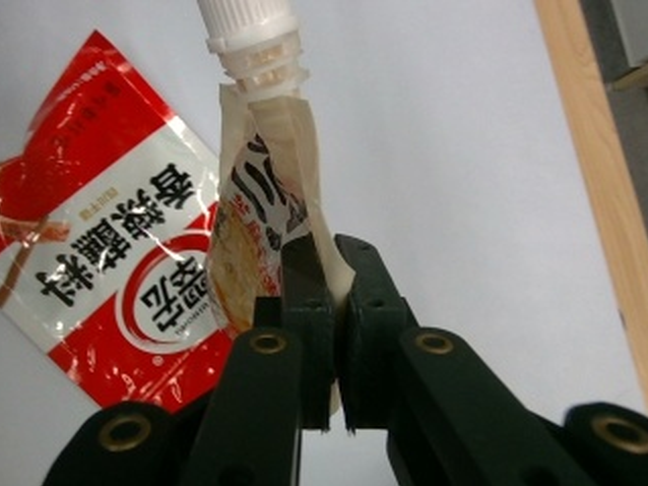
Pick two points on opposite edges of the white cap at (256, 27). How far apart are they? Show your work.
Real span ≈ 1.6 cm
Endpoints: (206, 27), (295, 27)
Span in pixels = 295 - 206 = 89 px
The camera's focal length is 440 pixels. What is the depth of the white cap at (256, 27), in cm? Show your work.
Distance from the camera = focal length × real span / span in pixels = 440 × 1.6 / 89 = 7.9 cm
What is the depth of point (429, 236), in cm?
33.6
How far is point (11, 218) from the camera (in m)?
0.241
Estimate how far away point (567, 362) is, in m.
0.353
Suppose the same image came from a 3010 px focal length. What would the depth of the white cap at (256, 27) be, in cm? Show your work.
Distance from the camera = focal length × real span / span in pixels = 3010 × 1.6 / 89 = 54.1 cm
